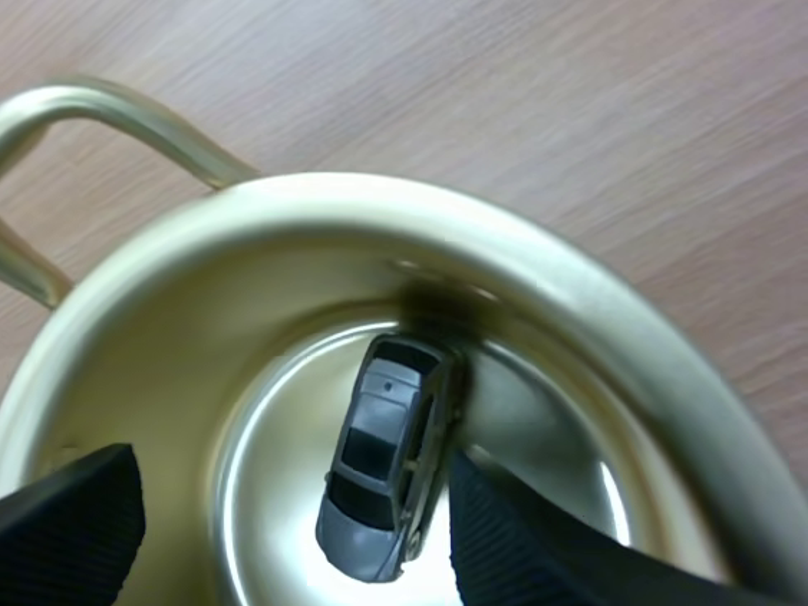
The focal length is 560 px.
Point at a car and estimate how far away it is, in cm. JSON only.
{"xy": [402, 411], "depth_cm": 13.1}
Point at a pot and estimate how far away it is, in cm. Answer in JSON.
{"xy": [207, 349], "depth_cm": 14.7}
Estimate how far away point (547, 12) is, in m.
0.155
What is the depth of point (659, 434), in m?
0.078
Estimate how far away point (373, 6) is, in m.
0.177
